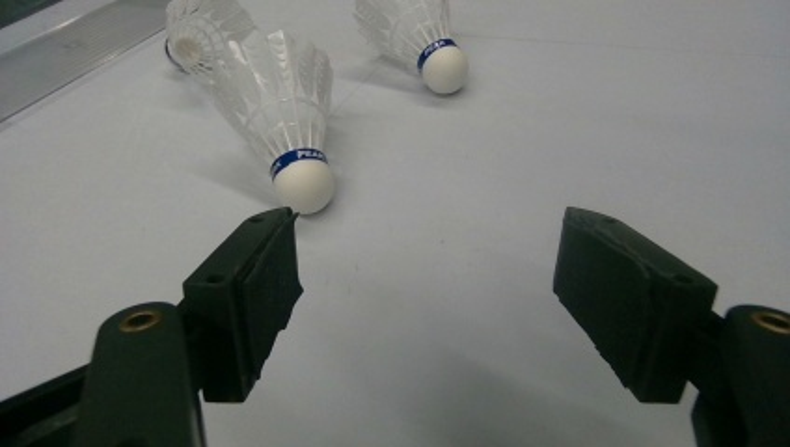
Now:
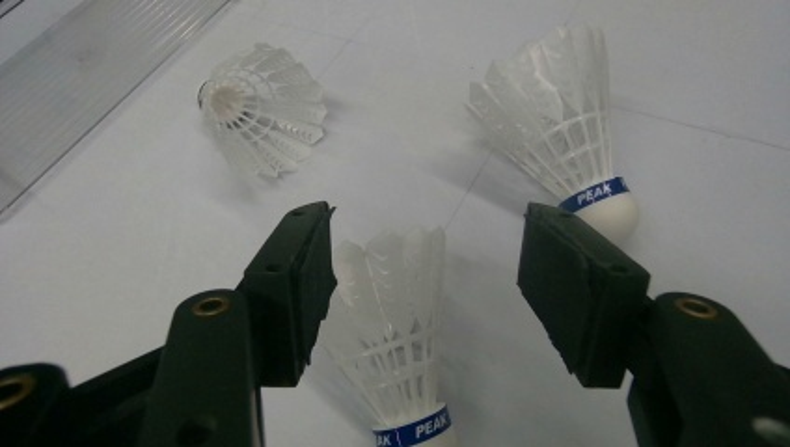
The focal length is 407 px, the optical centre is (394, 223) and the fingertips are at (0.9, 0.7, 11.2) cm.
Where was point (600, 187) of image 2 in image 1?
[437, 42]
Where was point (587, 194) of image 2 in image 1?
[429, 48]
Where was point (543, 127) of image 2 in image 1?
[398, 11]
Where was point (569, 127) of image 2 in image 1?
[415, 10]
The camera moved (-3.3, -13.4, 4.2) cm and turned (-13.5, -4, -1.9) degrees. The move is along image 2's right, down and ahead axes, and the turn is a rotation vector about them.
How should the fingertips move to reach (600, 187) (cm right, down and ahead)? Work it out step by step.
In image 1: (437, 42)
Lens distortion: small
Corrected for the turn = (437, 42) rotated by (13.5, 4, 1.9) degrees = (484, -90)
Disparity in y = -90 − 187 = -277 px
Pixels from centre = -90 − 223 = -313 px
Depth = (focal length × move down − pixels from centre × move ahead) ÷ disparity = (407 × (-13.4) − (-313) × 4.2) ÷ (-277) = (-5453.8 − (-1314.6)) ÷ (-277) = -4139.2 ÷ (-277) = 14.9 cm
Right of the camera = (x − centre x) × depth ÷ focal length = (600 − 394) × 14.9 ÷ 407 = 7.5 cm
Down from the camera = (y − centre y) × depth ÷ focal length = (187 − 223) × 14.9 ÷ 407 = -1.3 cm
Offset = (right, down, depth) − fingertips = (7.5, -1.3, 14.9) − (0.9, 0.7, 11.2) = (6.6, -2.0, 3.7) cm
Between the fingers? no
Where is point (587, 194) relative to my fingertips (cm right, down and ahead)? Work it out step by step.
In image 1: (429, 48)
Lens distortion: small
Corrected for the turn = (429, 48) rotated by (13.5, 4, 1.9) degrees = (474, -82)
Disparity in y = -82 − 194 = -276 px
Pixels from centre = -82 − 223 = -305 px
Depth = (focal length × move down − pixels from centre × move ahead) ÷ disparity = (407 × (-13.4) − (-305) × 4.2) ÷ (-276) = (-5453.8 − (-1281)) ÷ (-276) = -4172.8 ÷ (-276) = 15.1 cm
Right of the camera = (x − centre x) × depth ÷ focal length = (587 − 394) × 15.1 ÷ 407 = 7.2 cm
Down from the camera = (y − centre y) × depth ÷ focal length = (194 − 223) × 15.1 ÷ 407 = -1.1 cm
Offset = (right, down, depth) − fingertips = (7.2, -1.1, 15.1) − (0.9, 0.7, 11.2) = (6.3, -1.8, 3.9) cm
Between the fingers? no
